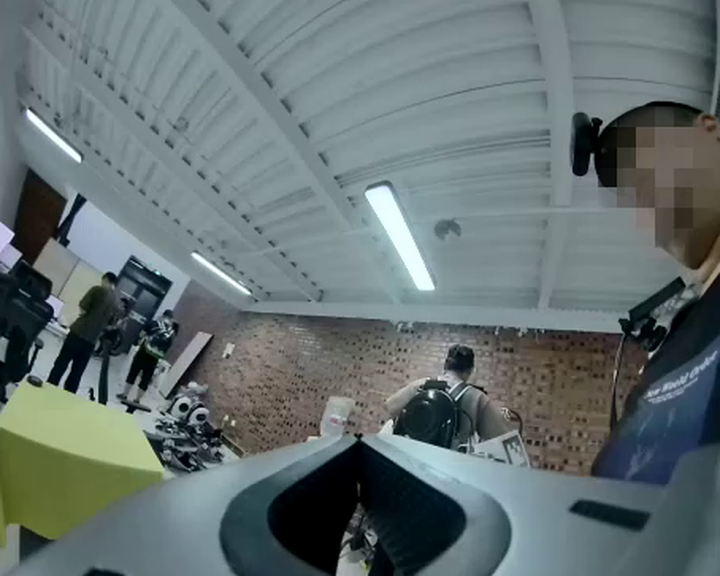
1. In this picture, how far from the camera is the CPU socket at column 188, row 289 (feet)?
I can't see the CPU socket here.
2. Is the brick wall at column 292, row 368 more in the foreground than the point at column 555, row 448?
No.
